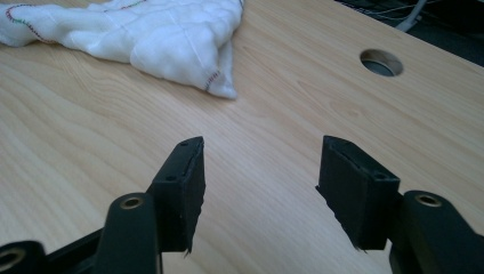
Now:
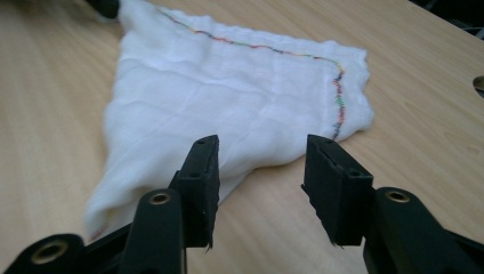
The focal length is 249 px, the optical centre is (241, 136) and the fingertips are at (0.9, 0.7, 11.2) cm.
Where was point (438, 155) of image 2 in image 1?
[323, 123]
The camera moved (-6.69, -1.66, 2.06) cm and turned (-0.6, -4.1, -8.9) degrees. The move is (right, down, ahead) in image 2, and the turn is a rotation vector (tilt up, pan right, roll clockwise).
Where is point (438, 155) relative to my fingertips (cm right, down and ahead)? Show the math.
Match in image 1: (323, 123)
Lens distortion: small
Corrected for the turn = (323, 123) rotated by (0.6, 4.1, 8.9) degrees = (344, 135)
Shift in x = 344 − 438 = -94 px
Pixels from centre = 344 − 241 = 103 px
Depth = (focal length × move right − pixels from centre × move ahead) ÷ shift = (249 × (-6.69) − 103 × 2.06) ÷ (-94) = (-1665.81 − 212.18) ÷ (-94) = -1877.99 ÷ (-94) = 20.0 cm
Right of the camera ≈ 16.0 cm
Down from the camera ≈ 1.6 cm
From the fingertips = (right, down, depth) − fingertips = (16.0, 1.6, 20.0) − (0.9, 0.7, 11.2) = (15.1, 0.9, 8.8) cm
Would the fingertips close on that exact spot? no
